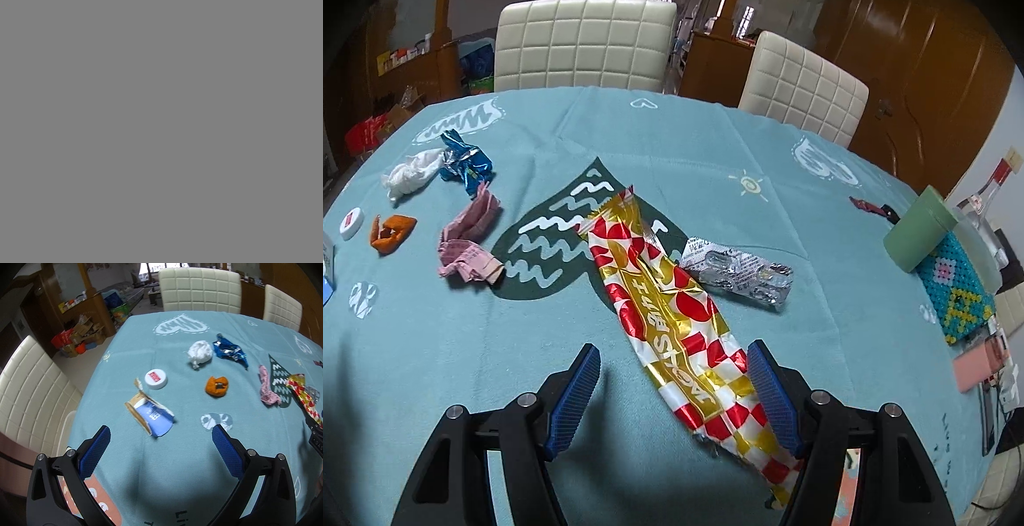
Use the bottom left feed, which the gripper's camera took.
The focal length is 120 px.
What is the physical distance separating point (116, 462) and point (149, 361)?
20.4 cm

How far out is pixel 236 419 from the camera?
0.16 meters

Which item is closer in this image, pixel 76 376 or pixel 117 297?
pixel 76 376

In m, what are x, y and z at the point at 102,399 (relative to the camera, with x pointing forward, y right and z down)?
(0.225, -0.115, 0.013)

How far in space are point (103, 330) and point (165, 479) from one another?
2.34 meters

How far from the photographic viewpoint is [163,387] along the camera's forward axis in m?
0.22

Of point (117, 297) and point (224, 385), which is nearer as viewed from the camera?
point (224, 385)

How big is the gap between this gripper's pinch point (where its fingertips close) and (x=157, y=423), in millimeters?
53

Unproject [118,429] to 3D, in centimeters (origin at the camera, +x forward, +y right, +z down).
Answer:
(18.6, -6.9, 5.8)

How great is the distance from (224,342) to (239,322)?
23.9cm

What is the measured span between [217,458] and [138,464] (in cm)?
11.0

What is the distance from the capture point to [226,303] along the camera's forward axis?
42.3 centimetres

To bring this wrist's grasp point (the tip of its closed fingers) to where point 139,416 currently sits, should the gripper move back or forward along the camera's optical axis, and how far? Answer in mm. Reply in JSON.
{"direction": "forward", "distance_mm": 39}

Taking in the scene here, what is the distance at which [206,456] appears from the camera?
0.475 feet

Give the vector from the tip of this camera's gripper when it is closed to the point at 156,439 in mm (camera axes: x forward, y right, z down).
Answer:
(39, -7, 32)

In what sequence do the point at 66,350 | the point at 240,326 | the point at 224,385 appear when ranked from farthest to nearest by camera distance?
1. the point at 66,350
2. the point at 240,326
3. the point at 224,385

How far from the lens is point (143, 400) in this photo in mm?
206

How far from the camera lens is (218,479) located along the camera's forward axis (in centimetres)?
12.3

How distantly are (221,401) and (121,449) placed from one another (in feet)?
0.57

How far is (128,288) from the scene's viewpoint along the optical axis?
3.33 metres

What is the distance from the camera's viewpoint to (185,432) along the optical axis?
0.553ft

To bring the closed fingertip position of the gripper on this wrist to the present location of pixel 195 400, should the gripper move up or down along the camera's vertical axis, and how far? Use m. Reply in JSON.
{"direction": "up", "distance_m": 0.022}

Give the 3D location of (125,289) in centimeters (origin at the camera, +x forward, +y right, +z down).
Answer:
(314.2, -126.7, -365.1)

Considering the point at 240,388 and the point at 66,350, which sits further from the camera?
the point at 66,350

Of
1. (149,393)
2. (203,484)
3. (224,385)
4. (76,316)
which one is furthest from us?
(76,316)

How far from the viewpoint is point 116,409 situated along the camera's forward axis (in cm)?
20.7

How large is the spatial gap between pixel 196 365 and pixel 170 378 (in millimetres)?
54
